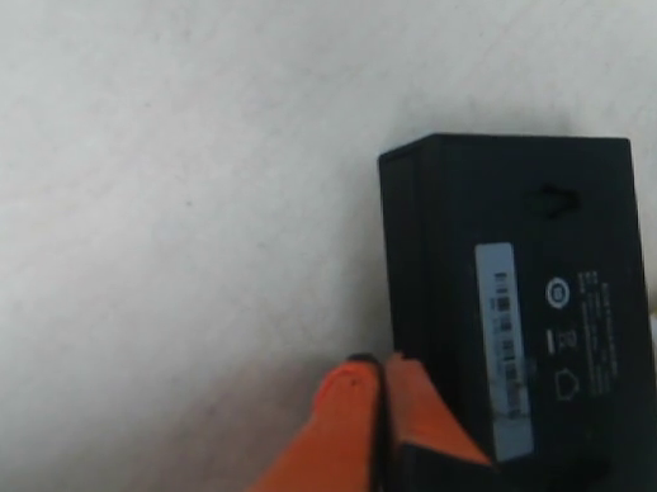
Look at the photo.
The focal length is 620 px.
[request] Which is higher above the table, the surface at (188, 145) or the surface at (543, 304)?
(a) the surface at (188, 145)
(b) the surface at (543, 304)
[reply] b
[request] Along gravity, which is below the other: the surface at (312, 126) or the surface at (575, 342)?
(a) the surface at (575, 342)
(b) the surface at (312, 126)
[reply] b
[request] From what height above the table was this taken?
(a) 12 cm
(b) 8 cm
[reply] a
